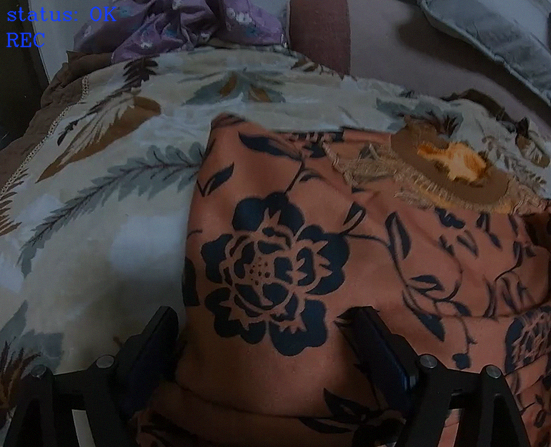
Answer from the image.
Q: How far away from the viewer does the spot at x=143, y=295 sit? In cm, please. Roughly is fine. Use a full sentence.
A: The estimated depth of the spot at x=143, y=295 from the camera is 12 cm.
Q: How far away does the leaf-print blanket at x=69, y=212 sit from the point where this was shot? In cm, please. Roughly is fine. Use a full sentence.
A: The z-distance from the camera to the leaf-print blanket at x=69, y=212 is 16 cm.
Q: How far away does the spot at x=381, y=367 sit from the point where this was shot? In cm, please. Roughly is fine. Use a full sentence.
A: The camera is separated from the spot at x=381, y=367 by 8 cm.
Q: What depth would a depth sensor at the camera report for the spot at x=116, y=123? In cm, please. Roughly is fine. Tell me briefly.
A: The spot at x=116, y=123 sits 22 cm from the camera.
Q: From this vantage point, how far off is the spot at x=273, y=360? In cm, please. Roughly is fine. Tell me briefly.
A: The depth of the spot at x=273, y=360 is 9 cm.
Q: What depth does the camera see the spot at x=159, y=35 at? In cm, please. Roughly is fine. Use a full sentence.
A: Relative to the camera, the spot at x=159, y=35 sits at a depth of 32 cm.
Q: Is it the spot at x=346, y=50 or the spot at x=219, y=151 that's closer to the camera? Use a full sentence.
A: Looking at the spot at x=346, y=50 and the spot at x=219, y=151, what sits nearer the lens is the spot at x=219, y=151.
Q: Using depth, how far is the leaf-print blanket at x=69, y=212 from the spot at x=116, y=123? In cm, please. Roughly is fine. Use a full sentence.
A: In the real scene, the leaf-print blanket at x=69, y=212 and the spot at x=116, y=123 are separated by 12 cm, point to point.
